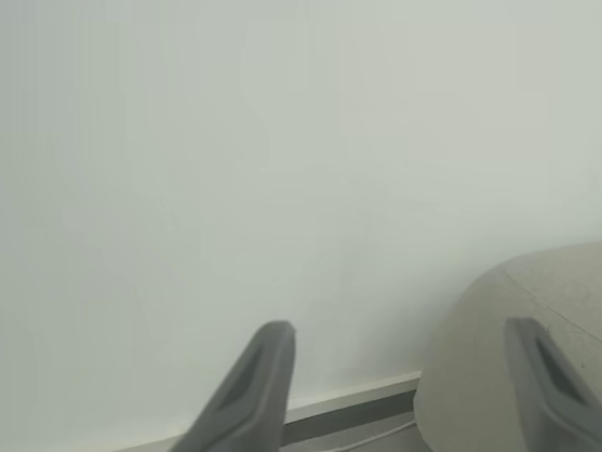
> Estimate how far from the lens pixel (272, 291) is. Reply in plain English.
The depth of pixel (272, 291) is 603mm.
> Let me know the depth of pixel (239, 326). Reply in plain English.
The distance between the lens and pixel (239, 326) is 604mm.
> At what distance from the camera does pixel (433, 271) appear? Reply in plain English.
Pixel (433, 271) lies at roughly 693mm from the camera.
> Under 300mm from the camera, pixel (185, 223)? (yes/no)
No
> Report the depth value at pixel (321, 215). Reply in plain English.
The distance between the lens and pixel (321, 215) is 583mm.
> Does the camera see pixel (47, 148) at a greater distance than pixel (133, 419)? (yes/no)
No
> Can you estimate how far pixel (185, 223) is from pixel (133, 419)? Reply in plain English.
Pixel (185, 223) lies at a distance from pixel (133, 419) of about 242mm.
